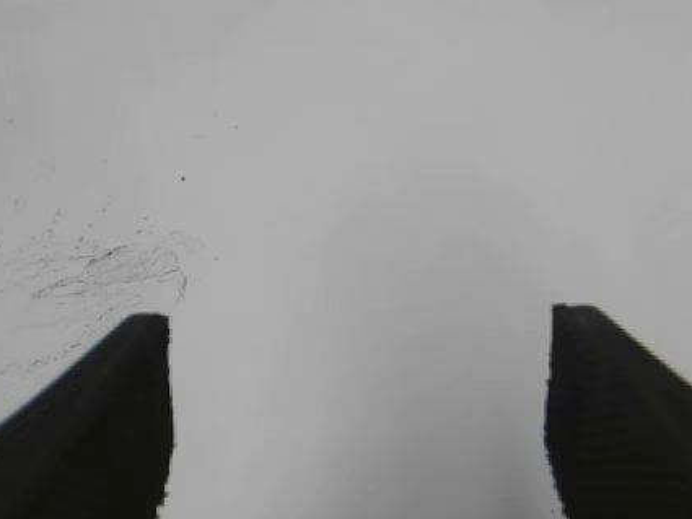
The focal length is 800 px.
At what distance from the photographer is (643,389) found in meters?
0.093

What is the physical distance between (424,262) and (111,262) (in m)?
0.159

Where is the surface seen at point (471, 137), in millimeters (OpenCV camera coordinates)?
(72, -70, 453)

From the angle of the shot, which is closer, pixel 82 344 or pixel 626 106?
pixel 82 344

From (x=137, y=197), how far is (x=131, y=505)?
345 mm

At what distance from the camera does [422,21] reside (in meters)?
0.504

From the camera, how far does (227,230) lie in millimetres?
421

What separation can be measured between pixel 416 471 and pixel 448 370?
50 millimetres

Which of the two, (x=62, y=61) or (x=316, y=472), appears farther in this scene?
(x=62, y=61)

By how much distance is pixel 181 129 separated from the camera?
45.9 cm

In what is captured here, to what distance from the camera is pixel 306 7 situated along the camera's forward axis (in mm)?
513

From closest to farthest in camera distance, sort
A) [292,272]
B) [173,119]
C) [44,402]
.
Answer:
[44,402]
[292,272]
[173,119]

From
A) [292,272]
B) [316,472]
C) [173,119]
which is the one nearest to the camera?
[316,472]

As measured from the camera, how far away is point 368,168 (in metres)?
0.441

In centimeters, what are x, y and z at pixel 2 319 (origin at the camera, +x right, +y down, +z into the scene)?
(-16.5, 2.8, 39.5)

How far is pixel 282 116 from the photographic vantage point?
46.3 cm

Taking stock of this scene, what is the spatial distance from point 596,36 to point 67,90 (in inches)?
12.88

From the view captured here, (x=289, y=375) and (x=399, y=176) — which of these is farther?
(x=399, y=176)

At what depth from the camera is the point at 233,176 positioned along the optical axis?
17.33 inches

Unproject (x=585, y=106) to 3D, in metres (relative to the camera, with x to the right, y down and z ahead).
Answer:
(0.141, -0.090, 0.464)

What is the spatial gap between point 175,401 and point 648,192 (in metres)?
0.269

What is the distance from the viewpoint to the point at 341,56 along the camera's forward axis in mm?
489

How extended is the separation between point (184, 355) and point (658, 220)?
9.97 inches
